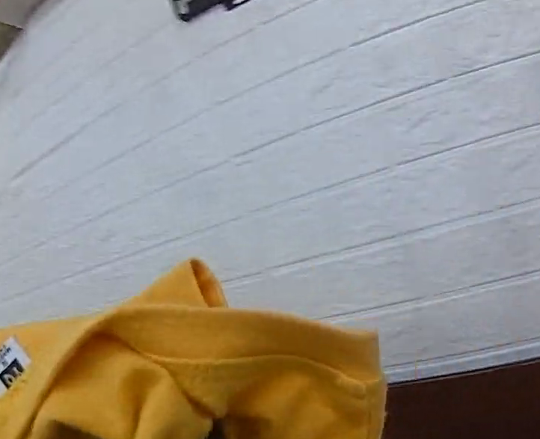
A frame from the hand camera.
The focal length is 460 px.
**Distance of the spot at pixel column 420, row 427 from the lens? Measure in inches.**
It's roughly 19.9 in from the lens.

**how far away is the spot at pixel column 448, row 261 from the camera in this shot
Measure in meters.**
The spot at pixel column 448, row 261 sits about 0.517 m away.

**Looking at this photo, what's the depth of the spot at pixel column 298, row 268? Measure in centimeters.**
Maybe 59.3 cm.

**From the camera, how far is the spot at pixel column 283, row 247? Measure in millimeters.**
Around 599 mm.

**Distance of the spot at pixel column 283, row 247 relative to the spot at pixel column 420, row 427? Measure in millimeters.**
I'd say 288 mm.

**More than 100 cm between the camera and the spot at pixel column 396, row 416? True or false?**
False

